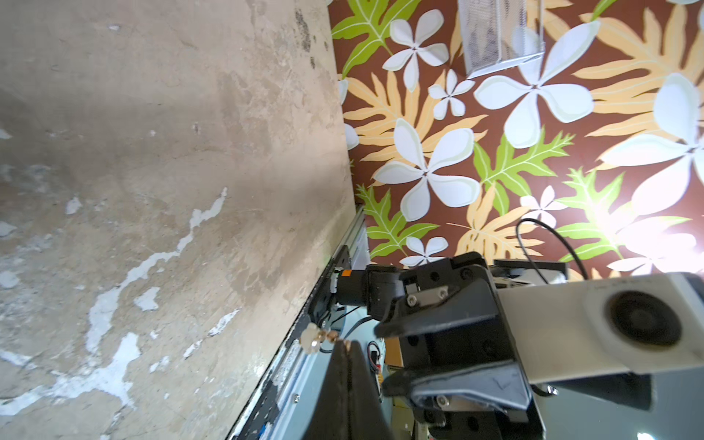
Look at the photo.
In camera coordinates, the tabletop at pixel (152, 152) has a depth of 7 in.
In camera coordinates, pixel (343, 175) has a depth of 23 in.
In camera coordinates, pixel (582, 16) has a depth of 19 in.
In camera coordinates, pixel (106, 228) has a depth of 6 in.
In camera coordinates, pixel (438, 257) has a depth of 28 in.
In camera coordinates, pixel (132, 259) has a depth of 6 in.
